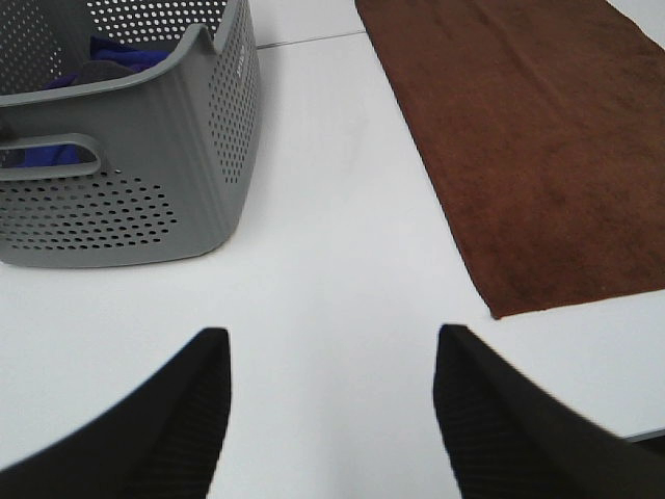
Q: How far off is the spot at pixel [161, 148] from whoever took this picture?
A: about 36.3 centimeters
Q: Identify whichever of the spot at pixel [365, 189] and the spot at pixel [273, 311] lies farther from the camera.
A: the spot at pixel [365, 189]
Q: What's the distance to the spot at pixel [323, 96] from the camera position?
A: about 61.0 centimeters
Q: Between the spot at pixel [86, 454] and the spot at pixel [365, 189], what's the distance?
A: about 44.4 centimeters
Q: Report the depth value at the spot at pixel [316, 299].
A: about 42.2 centimeters
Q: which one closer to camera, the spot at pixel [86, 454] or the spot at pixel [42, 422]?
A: the spot at pixel [86, 454]
